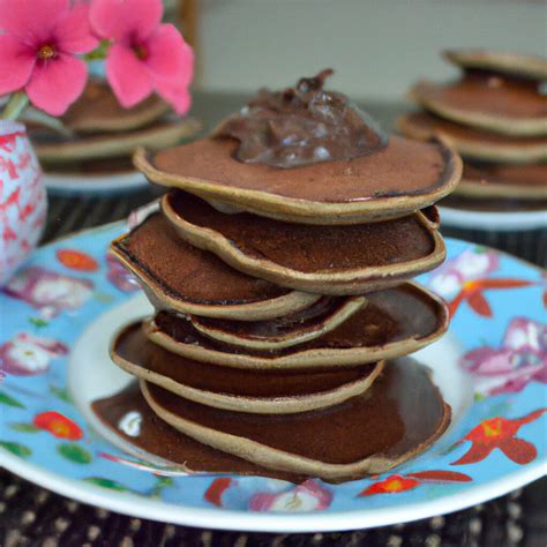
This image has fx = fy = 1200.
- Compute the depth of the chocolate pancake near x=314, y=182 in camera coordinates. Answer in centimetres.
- 33.9 centimetres
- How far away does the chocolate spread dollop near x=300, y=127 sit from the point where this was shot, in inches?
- 14.1 inches
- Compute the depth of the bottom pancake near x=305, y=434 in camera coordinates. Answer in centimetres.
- 34.8 centimetres
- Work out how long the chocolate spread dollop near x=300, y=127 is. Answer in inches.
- 1.9 inches
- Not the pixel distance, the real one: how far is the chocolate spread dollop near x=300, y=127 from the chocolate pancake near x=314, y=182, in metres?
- 0.026 metres
